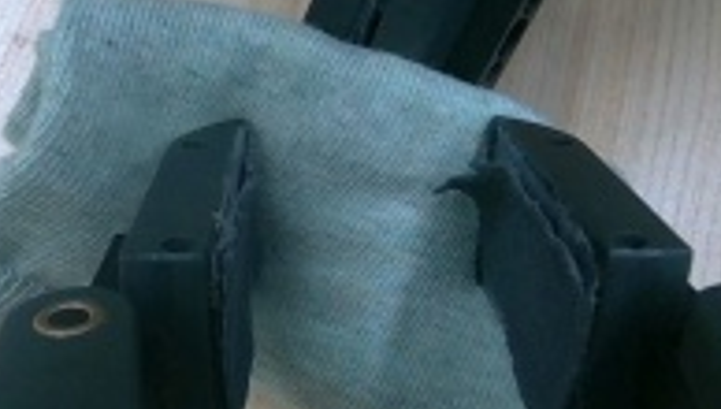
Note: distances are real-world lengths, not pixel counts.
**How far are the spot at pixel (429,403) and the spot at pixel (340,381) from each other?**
Approx. 1.1 centimetres.

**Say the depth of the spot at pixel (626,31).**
Approx. 14.4 centimetres.

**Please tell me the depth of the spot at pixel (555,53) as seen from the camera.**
Approx. 14.2 centimetres.

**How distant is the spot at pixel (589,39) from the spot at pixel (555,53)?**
Approx. 0.7 centimetres.

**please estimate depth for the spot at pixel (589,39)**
Approx. 14.3 centimetres.

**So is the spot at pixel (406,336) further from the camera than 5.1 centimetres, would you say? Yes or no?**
Yes.

